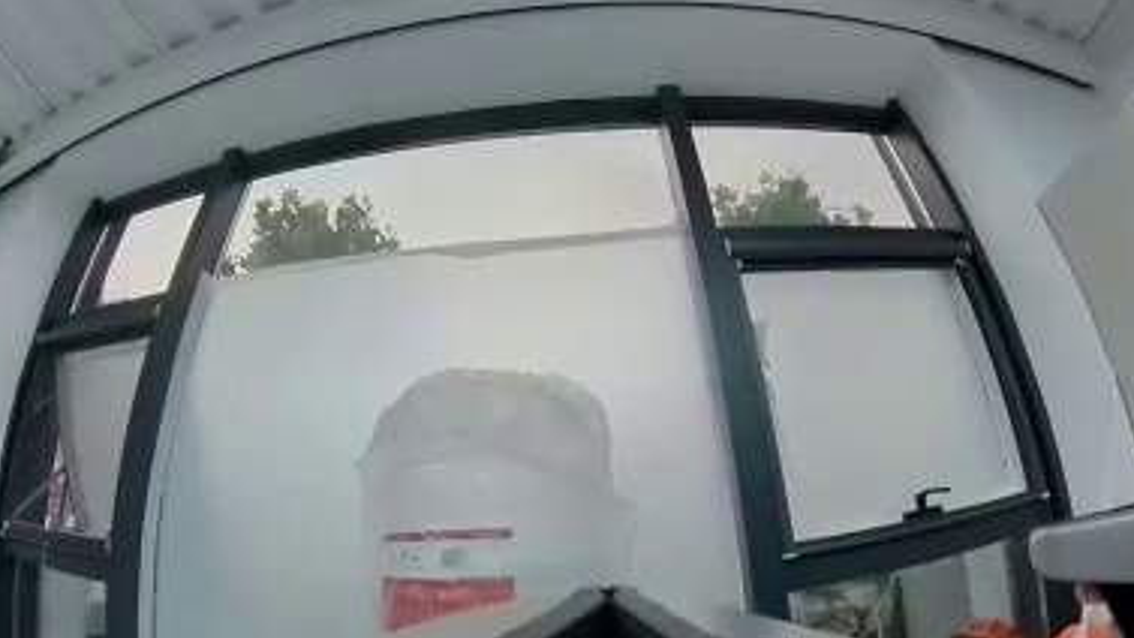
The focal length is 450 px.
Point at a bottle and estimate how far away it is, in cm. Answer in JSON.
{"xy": [494, 498], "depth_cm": 39.6}
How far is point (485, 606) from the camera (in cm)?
36.0
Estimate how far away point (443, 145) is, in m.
1.45
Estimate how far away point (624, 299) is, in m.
1.19
